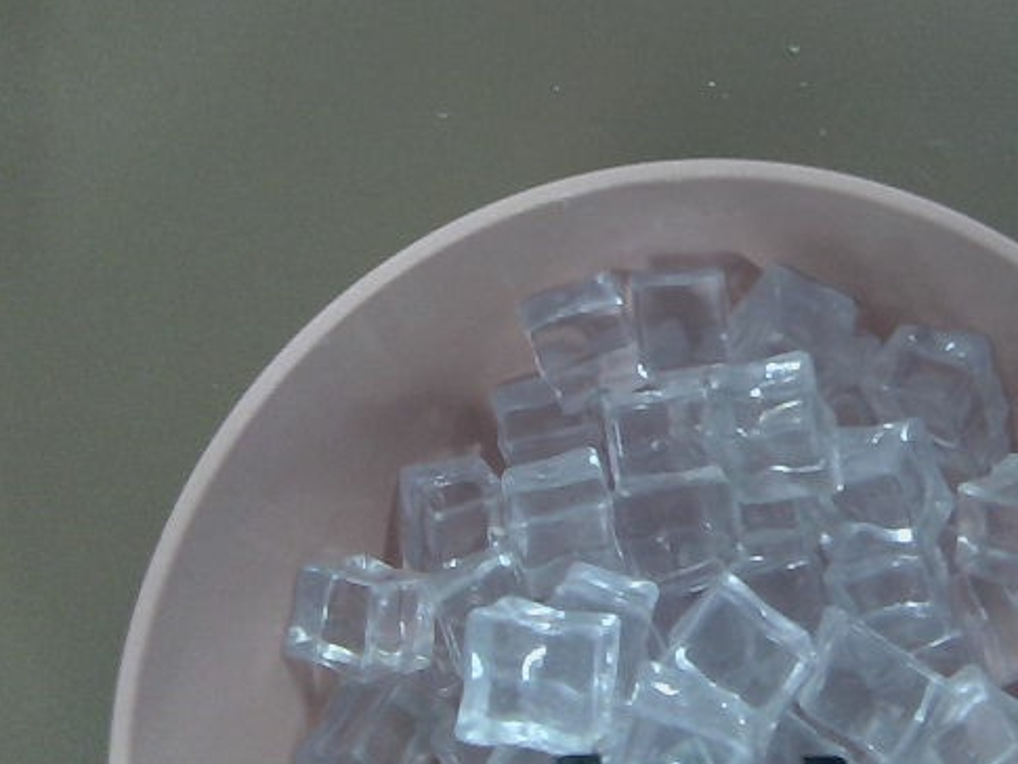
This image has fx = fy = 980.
the ice at (540, 672) width, estimated (centimeters) ... 2.7
the ice at (540, 672)–the pink bowl at (383, 383) distance (centimeters) ... 6.4
